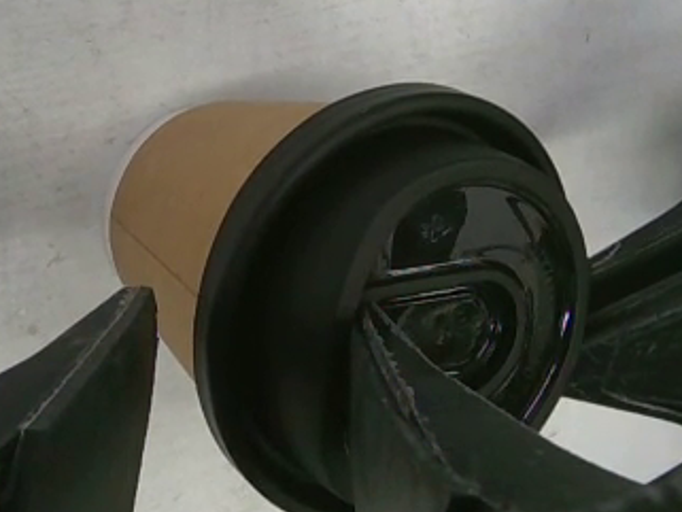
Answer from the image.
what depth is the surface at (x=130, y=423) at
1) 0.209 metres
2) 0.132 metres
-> 2) 0.132 metres
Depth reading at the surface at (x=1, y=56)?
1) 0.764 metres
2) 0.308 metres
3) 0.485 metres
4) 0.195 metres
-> 4) 0.195 metres
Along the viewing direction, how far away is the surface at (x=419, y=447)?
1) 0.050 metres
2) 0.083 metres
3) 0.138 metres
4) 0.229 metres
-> 2) 0.083 metres
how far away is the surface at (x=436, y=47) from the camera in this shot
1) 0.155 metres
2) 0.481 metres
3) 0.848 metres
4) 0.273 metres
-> 4) 0.273 metres
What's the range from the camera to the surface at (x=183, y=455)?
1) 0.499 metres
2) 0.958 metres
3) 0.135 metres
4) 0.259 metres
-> 4) 0.259 metres
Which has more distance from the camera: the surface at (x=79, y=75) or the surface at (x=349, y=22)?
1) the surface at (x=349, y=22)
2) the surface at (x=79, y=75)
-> 1) the surface at (x=349, y=22)
